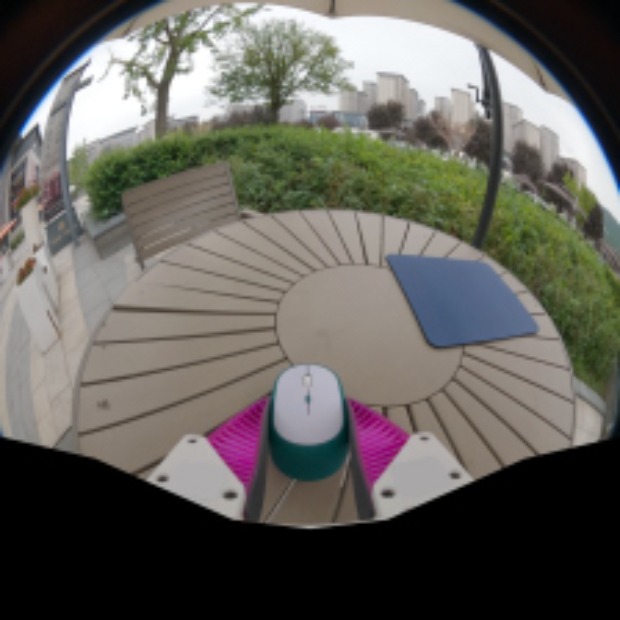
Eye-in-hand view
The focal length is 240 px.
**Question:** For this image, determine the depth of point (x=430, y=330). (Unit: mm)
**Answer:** approximately 270 millimeters

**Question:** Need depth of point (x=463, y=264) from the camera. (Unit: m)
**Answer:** approximately 0.404 meters

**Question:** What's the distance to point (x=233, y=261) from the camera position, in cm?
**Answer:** approximately 38.5 centimeters

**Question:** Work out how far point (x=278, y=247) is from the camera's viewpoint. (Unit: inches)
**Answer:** approximately 16.6 inches

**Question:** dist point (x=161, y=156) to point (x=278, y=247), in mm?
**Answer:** approximately 3045 millimeters

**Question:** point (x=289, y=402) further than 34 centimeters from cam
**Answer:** no

